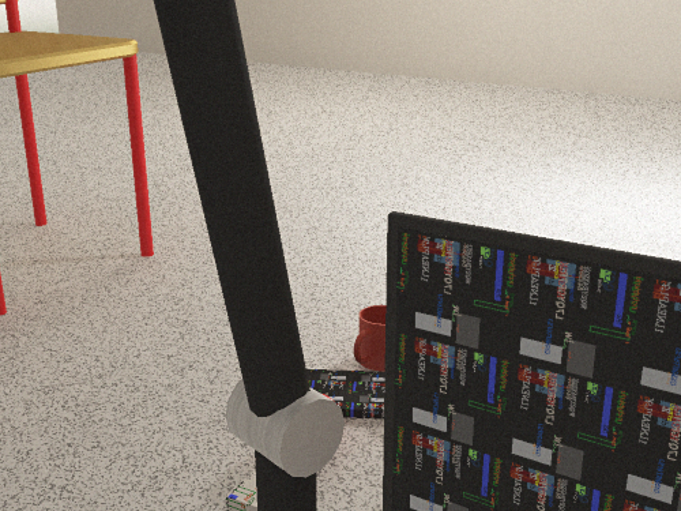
Q1. I'd like the distance from the camera to the spot at pixel (406, 342). (Unit: m)
A1. ~0.66 metres

Q2. Which of the spot at pixel (249, 487) and the spot at pixel (333, 369) is at the front, depth-wise?
A2. the spot at pixel (249, 487)

Q3. How far off is the spot at pixel (349, 386) from whoever took this picture? (Unit: m)
A3. ~1.32 metres

Q4. What's the depth of the spot at pixel (476, 459) in this frame? (Unit: m)
A4. ~0.66 metres

Q5. Does the spot at pixel (322, 379) fall at a range of less than 2 metres from the camera? Reply YES or NO.
A5. YES

Q6. Estimate depth: the spot at pixel (648, 191). (Unit: m)
A6. ~2.32 metres

